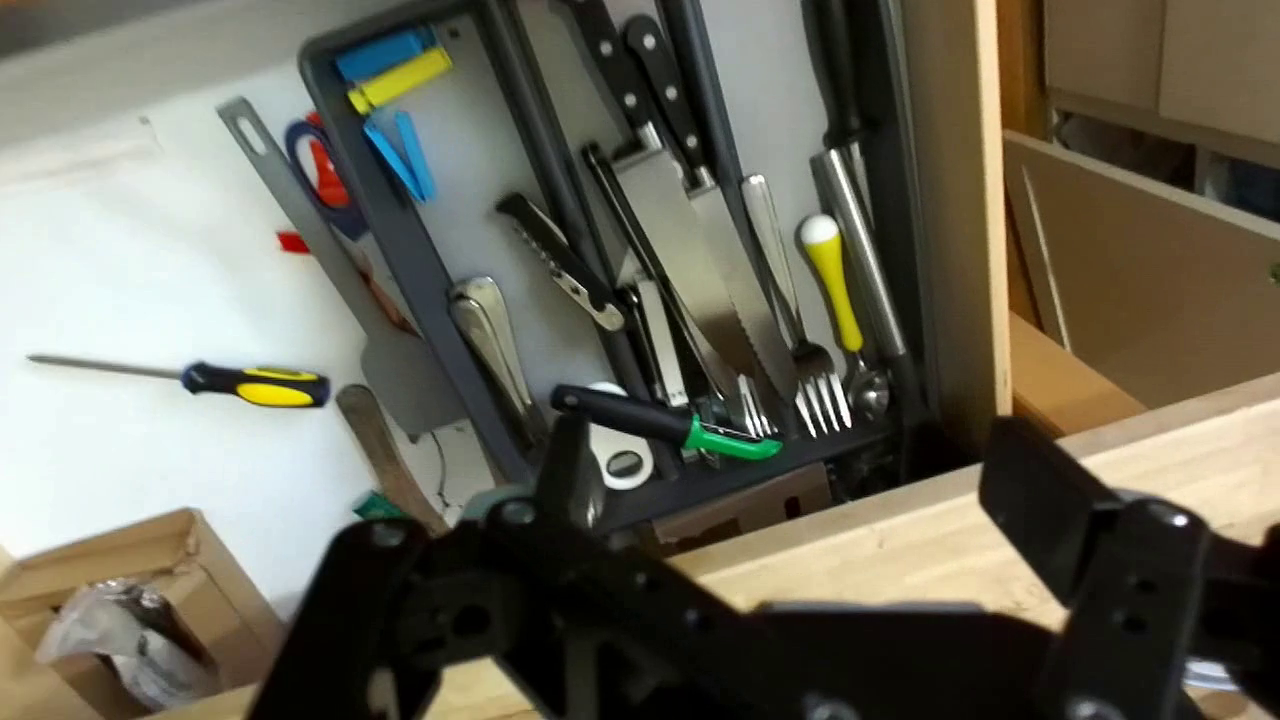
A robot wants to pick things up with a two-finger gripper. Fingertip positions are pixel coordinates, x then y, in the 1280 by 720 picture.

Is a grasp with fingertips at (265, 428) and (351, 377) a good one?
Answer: No

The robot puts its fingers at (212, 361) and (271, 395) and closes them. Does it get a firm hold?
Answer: No

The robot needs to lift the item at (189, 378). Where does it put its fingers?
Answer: [[249, 344], [267, 417]]

